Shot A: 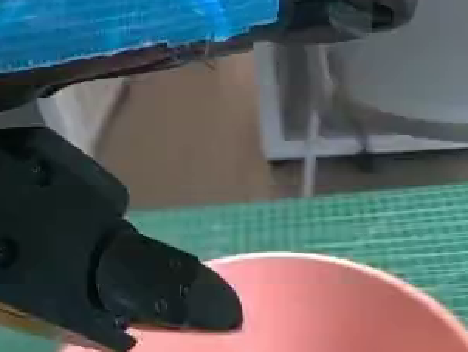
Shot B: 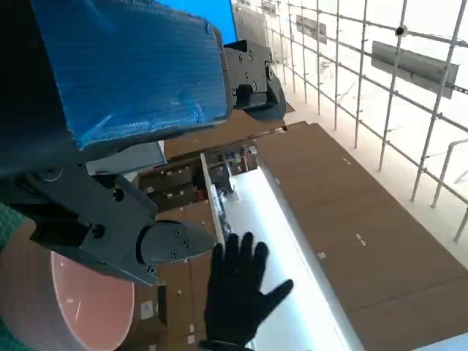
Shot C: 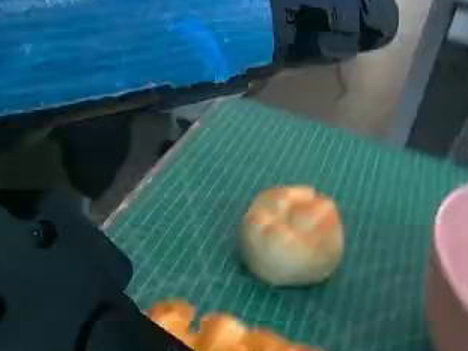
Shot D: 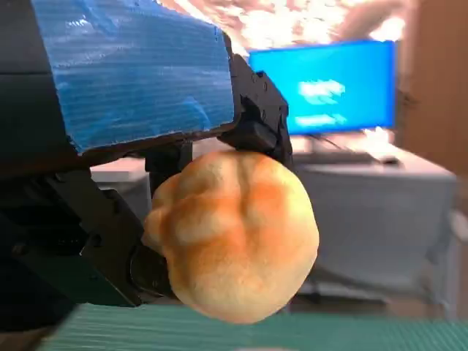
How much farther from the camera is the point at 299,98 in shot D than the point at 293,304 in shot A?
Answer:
79.6cm
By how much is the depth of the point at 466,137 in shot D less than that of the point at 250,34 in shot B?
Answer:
200.3cm
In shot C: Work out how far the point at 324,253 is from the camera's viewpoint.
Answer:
About 39.5cm
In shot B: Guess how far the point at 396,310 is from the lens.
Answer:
About 178.7cm
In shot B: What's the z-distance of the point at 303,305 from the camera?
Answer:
About 228.5cm
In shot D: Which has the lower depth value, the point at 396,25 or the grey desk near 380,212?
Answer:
The grey desk near 380,212
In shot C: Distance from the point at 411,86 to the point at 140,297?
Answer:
About 130.5cm
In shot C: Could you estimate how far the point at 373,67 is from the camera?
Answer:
About 243.9cm
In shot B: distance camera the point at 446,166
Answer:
About 247.6cm
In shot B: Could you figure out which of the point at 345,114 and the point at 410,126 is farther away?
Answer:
The point at 345,114
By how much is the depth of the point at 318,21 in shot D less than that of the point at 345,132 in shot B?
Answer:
73.9cm
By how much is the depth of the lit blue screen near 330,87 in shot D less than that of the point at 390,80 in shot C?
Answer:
124.4cm
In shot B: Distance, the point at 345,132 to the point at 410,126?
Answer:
About 98.6cm
